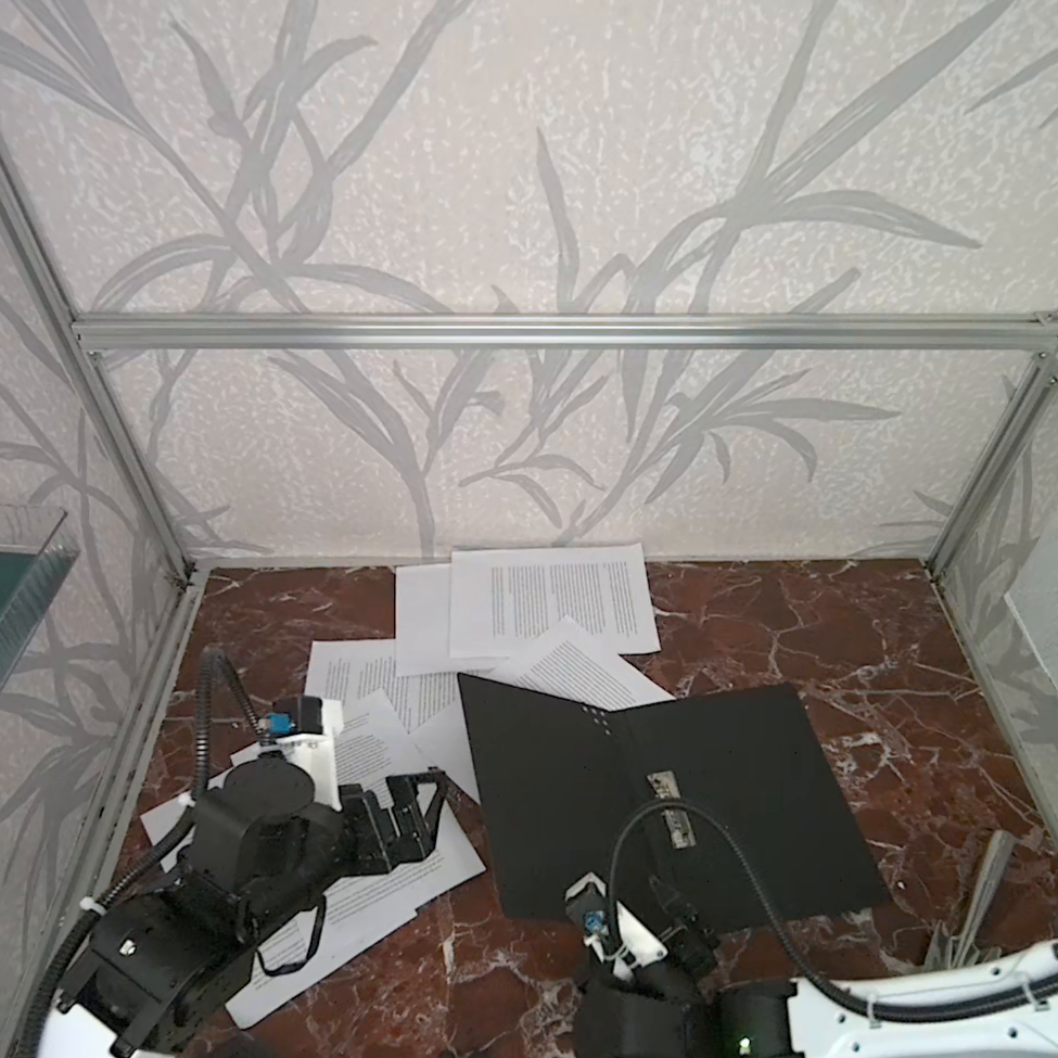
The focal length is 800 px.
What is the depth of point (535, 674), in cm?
110.4
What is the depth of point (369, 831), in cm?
59.7
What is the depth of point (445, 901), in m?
0.902
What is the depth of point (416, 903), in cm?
90.4
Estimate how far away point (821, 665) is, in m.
1.123
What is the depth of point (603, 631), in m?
1.156
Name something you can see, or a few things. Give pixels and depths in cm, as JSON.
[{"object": "black folder", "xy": [727, 797], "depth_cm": 99.6}, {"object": "printed paper", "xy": [504, 600], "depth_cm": 119.1}, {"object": "printed paper", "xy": [340, 673], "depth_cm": 110.5}, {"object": "silver metal folder clip", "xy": [662, 781], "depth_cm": 99.5}, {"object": "printed paper back underneath", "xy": [423, 596], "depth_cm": 118.9}]
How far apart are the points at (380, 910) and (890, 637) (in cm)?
79.9
